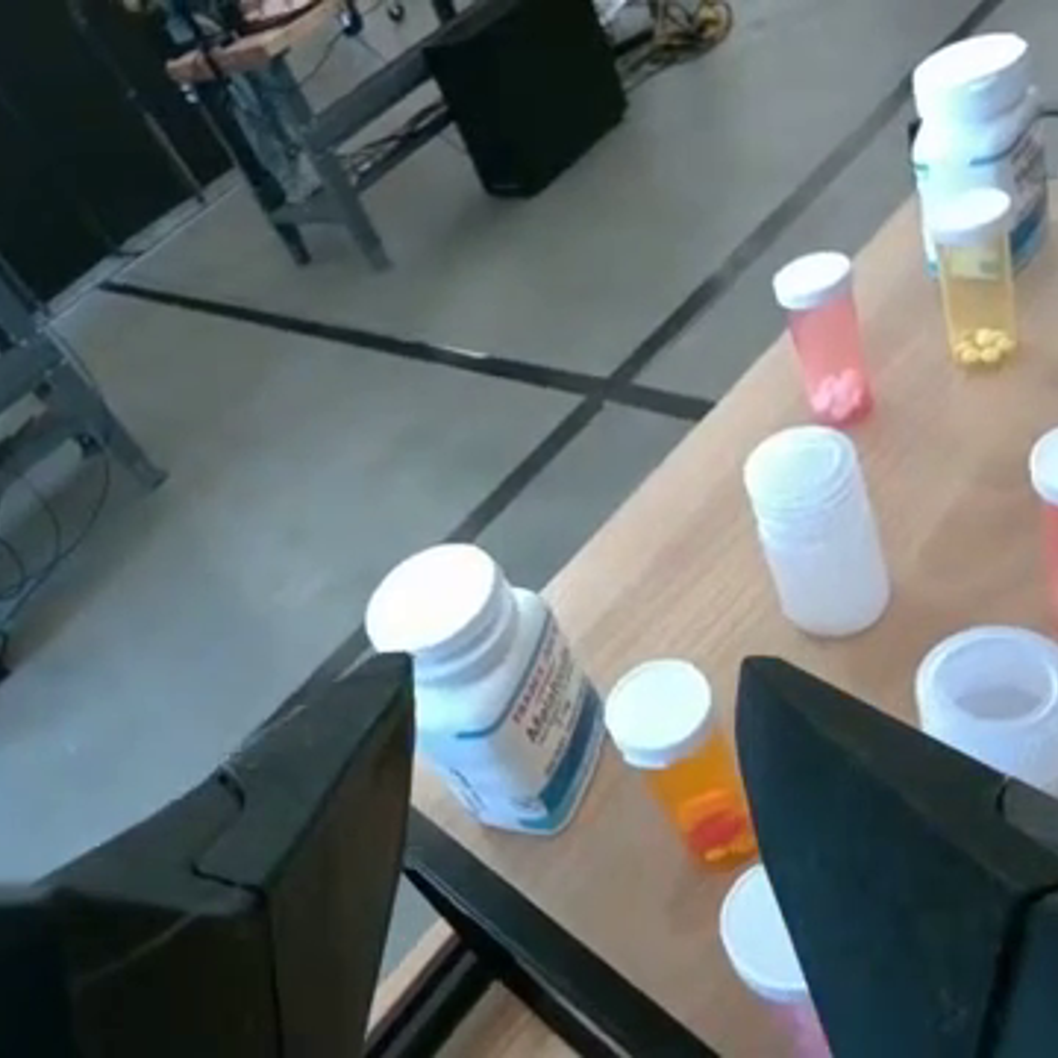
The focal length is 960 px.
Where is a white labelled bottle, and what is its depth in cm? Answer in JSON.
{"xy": [509, 706], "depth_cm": 25.6}
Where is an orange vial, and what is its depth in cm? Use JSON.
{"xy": [659, 706], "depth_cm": 22.7}
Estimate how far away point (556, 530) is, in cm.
201.7
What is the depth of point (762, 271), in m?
2.430
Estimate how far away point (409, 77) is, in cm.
355.8
